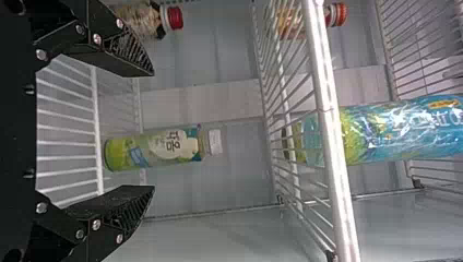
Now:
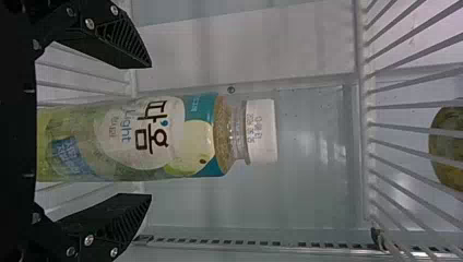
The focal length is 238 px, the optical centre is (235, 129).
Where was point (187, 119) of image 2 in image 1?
[187, 137]
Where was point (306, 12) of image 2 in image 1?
[237, 86]
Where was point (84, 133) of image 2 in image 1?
[144, 145]
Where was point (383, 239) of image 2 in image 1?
[281, 198]
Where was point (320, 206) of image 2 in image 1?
[253, 189]
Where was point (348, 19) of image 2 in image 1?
[258, 89]
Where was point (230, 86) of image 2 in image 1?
[198, 124]
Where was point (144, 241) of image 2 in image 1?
[150, 218]
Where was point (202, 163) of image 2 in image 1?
[193, 154]
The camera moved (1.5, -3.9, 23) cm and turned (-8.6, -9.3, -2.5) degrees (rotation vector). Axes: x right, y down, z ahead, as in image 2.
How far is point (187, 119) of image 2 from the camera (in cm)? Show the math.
Same point in image 1: (187, 137)
Lens distortion: small
With the camera's turn undone = (187, 137) rotated by (8.6, 9.3, 2.5) degrees = (227, 100)
Disparity in x = 227 - 187 = 40 px
Pixels from centre = 227 - 235 = -8 px
Depth = (focal length * move right - pixels from centre * move ahead) / disparity = (238 * 1.5 - (-8) * 23) / 40 = (357 - (-184)) / 40 = 541 / 40 = 13.5 cm
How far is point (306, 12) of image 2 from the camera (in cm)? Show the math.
Same point in image 1: (237, 86)
Lens distortion: small
With the camera's turn undone = (237, 86) rotated by (8.6, 9.3, 2.5) degrees = (280, 48)
Disparity in y = 48 - 12 = 36 px
Pixels from centre = 48 - 129 = -81 px
Depth = (focal length * move down - pixels from centre * move ahead) / disparity = (238 * (-3.9) - (-81) * 23) / 36 = (-928.2 - (-1863)) / 36 = 934.8 / 36 = 26.0 cm
